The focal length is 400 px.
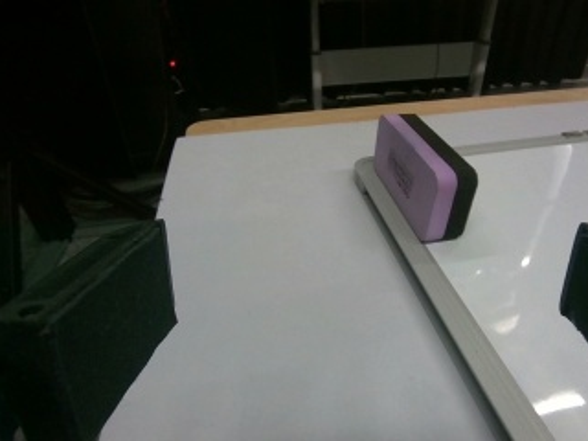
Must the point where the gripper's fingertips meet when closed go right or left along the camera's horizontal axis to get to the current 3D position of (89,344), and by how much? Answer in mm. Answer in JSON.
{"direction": "left", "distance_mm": 52}

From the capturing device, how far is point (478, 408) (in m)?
0.175

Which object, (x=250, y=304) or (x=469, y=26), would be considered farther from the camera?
(x=469, y=26)

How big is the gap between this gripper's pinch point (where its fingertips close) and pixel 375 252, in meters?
0.160

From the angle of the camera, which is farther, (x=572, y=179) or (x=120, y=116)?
(x=120, y=116)

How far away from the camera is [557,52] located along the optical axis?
85.27 inches

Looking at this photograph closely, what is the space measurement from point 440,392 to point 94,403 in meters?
0.163

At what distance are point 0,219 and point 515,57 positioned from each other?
253.3 centimetres

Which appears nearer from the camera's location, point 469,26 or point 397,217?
point 397,217

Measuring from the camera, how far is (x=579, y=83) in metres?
2.280

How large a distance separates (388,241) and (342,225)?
3.8 centimetres

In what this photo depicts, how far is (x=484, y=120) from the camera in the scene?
0.436m

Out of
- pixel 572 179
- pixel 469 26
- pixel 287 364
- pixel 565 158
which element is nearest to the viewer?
pixel 287 364

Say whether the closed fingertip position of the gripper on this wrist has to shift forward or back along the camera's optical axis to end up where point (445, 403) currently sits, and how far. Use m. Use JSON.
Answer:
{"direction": "forward", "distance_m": 0.067}

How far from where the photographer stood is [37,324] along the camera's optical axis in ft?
0.186

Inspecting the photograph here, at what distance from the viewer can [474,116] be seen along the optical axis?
444mm

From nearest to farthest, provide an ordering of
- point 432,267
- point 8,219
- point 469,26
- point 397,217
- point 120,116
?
point 432,267 → point 397,217 → point 8,219 → point 120,116 → point 469,26

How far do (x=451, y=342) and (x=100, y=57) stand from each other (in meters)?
1.360

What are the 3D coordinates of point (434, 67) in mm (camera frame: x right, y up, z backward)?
(646, 704, -1770)

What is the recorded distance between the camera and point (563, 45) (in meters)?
2.145

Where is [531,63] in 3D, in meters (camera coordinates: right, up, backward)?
(1.402, 0.927, -2.218)

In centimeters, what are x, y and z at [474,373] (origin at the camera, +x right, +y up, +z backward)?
(8.5, -7.2, -17.9)

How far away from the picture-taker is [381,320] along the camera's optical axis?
22.0 centimetres

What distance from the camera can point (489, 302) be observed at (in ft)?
0.701

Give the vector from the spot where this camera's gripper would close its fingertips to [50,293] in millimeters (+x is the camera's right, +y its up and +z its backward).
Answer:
(-57, -5, 48)

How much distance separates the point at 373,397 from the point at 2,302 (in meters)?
1.241

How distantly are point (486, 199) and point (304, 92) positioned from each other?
196.0cm
